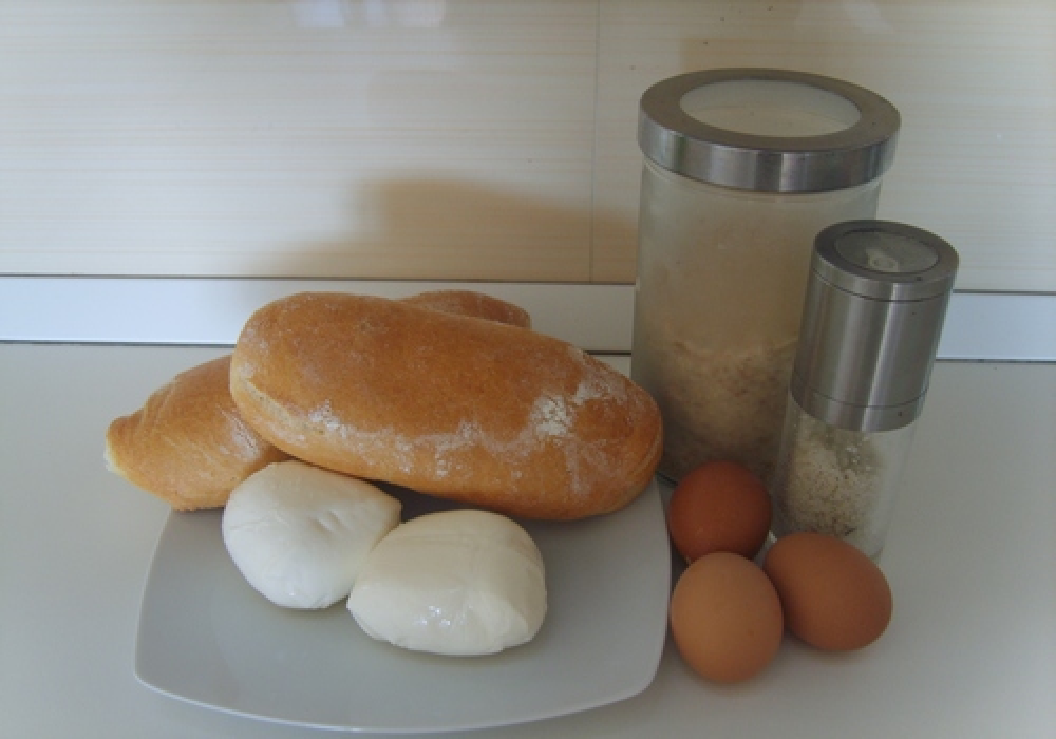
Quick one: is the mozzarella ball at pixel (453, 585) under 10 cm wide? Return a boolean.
true
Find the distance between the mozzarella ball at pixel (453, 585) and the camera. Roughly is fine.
The distance from the camera to the mozzarella ball at pixel (453, 585) comes out to 56 cm.
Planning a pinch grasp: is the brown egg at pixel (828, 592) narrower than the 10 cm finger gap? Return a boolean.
true
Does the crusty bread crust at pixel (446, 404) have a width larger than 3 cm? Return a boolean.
true
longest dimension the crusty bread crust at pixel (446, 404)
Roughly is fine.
From one end to the other, the crusty bread crust at pixel (446, 404) is roughly 18 cm.
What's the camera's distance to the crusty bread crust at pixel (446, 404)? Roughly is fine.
From the viewpoint of this photo, the crusty bread crust at pixel (446, 404) is 60 cm away.
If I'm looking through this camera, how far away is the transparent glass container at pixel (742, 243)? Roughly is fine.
From where the picture was taken, the transparent glass container at pixel (742, 243) is about 60 cm away.
